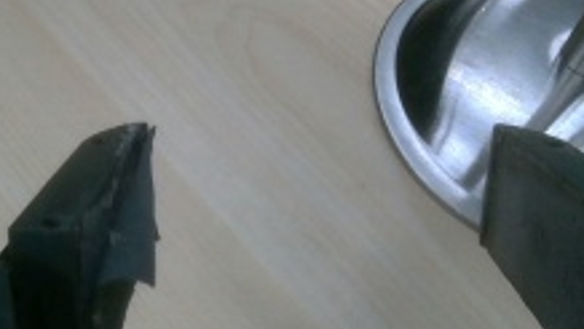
- Depth estimate for point <502, 73>, please. In centimetres, please.
= 22.9
- What distance is point <54, 20> from the camera at? In centimetres, please.
= 24.1
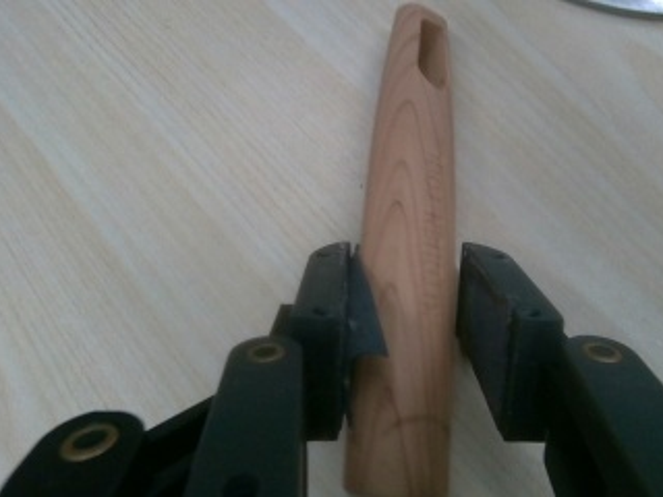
- Depth estimate for point <139, 67>, please. In centimetres, please.
= 14.1
- What distance is point <475, 367> from the camera at? In centimetres, please.
= 8.5
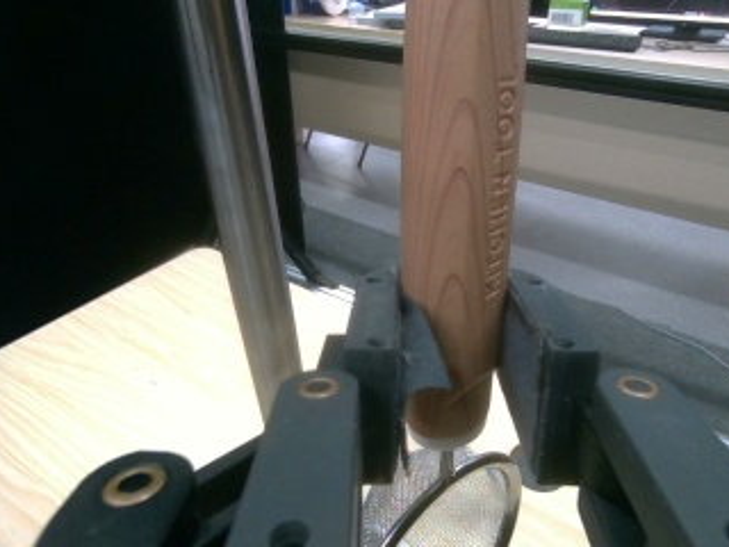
- Depth estimate for point <652, 317>, please. In centimetres, please.
= 151.2
- What distance is point <12, 445> from the camera at? In centimetres, please.
= 45.6
